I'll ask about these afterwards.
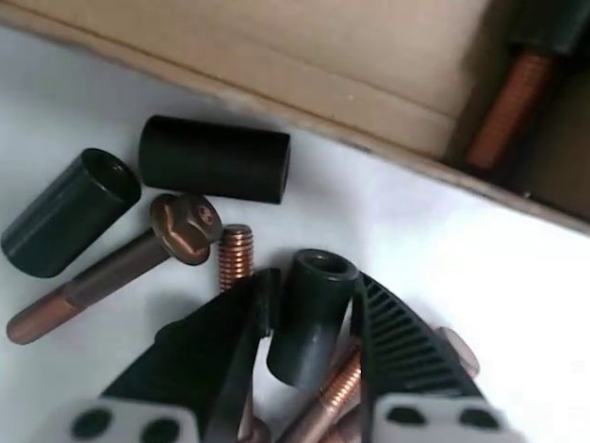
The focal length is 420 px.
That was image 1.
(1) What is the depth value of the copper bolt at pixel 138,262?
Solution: 11.7 centimeters
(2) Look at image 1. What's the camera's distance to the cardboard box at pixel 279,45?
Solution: 10.5 centimeters
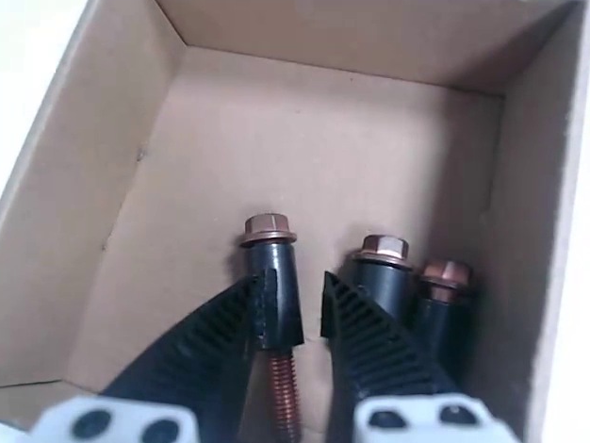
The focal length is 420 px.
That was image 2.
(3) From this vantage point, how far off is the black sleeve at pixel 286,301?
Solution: 13.9 centimeters
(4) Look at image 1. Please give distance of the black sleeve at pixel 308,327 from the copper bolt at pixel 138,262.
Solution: 5.0 centimeters
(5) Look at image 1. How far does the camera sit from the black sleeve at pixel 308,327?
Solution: 11.5 centimeters
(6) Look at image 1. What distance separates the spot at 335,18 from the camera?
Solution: 10.2 centimeters
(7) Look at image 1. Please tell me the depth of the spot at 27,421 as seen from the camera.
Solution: 15.2 centimeters
